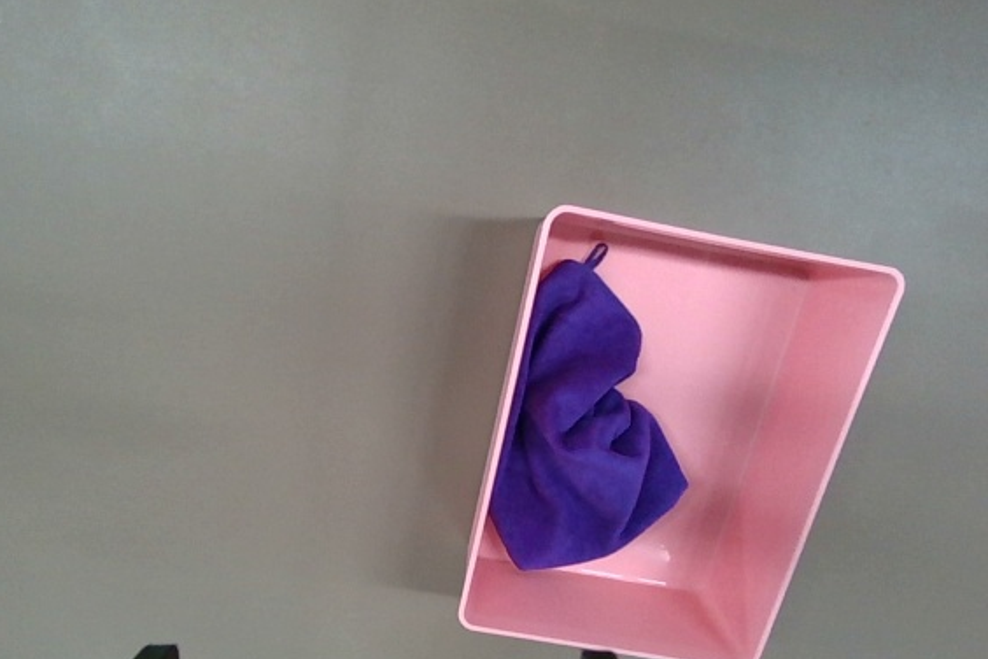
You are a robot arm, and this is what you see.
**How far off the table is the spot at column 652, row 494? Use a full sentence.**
Relative to the table, the height of the spot at column 652, row 494 is 26 millimeters.

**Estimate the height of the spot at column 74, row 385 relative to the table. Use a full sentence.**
The spot at column 74, row 385 is 0 millimeters above the table.

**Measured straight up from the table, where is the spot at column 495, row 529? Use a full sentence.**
The spot at column 495, row 529 is 16 millimeters above the table.

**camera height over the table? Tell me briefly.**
The lens's height over the table is 552 millimeters.

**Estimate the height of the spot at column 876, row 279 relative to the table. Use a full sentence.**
Relative to the table, the height of the spot at column 876, row 279 is 80 millimeters.

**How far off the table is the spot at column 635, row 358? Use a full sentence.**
Relative to the table, the height of the spot at column 635, row 358 is 17 millimeters.

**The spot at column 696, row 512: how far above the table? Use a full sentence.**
The spot at column 696, row 512 is 0 millimeters above the table.

